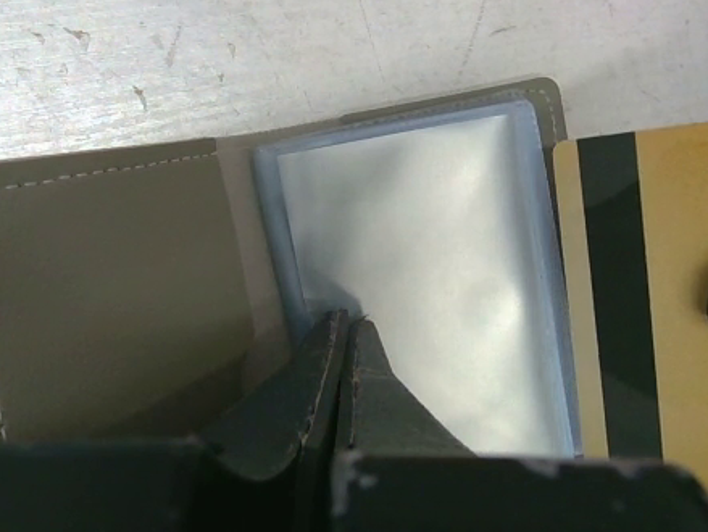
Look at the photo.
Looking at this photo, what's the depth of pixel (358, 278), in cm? The depth is 15.5 centimeters.
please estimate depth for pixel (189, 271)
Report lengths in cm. It's roughly 14.4 centimeters from the lens.
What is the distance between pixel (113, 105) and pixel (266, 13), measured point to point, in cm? Close to 4.0 centimeters.
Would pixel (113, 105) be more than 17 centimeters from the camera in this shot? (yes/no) No.
